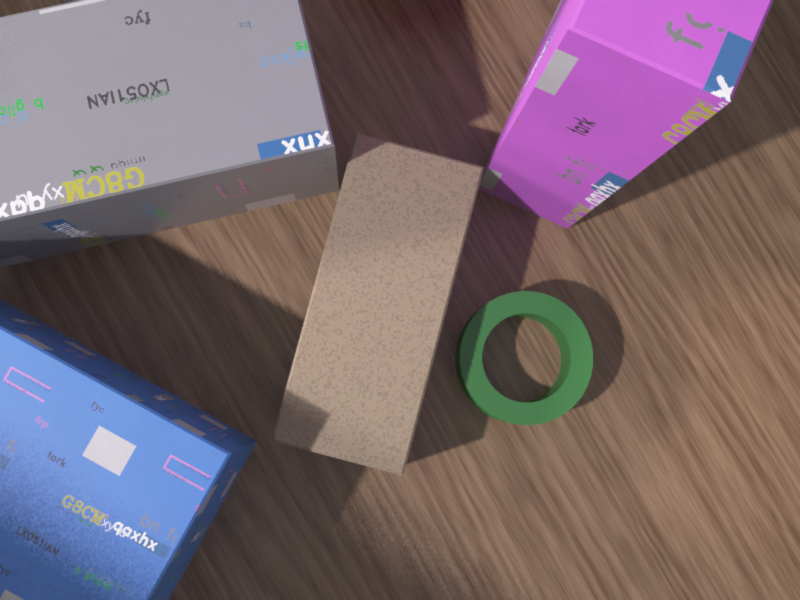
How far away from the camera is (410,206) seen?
0.361 m

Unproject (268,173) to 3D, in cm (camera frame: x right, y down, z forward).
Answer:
(-4.3, -4.1, 34.4)

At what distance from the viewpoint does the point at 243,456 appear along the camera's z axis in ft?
1.208

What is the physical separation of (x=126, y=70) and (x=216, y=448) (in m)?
0.119

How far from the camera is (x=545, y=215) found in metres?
0.398

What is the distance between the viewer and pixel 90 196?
1.060 feet

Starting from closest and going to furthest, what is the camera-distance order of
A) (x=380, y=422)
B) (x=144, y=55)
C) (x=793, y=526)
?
(x=144, y=55) → (x=380, y=422) → (x=793, y=526)

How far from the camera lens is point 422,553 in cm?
39.2

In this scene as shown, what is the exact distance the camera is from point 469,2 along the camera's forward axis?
41.0 cm

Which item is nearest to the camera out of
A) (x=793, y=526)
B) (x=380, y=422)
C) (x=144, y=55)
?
(x=144, y=55)

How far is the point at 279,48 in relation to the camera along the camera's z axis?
32.9 cm

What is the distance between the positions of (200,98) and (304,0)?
0.100 m

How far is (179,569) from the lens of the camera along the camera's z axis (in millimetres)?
360

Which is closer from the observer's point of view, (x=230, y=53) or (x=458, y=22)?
(x=230, y=53)

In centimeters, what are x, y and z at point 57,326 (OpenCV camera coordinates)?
(-12.7, 1.0, 39.4)

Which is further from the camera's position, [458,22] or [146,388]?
[458,22]

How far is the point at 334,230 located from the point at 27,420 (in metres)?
0.115

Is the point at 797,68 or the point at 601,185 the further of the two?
the point at 797,68

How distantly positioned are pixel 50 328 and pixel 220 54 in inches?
4.98

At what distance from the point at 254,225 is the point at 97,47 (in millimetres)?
96

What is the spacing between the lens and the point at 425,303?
358mm

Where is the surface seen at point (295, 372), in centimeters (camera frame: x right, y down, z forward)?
(-3.5, 2.4, 35.4)

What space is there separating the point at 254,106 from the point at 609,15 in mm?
135
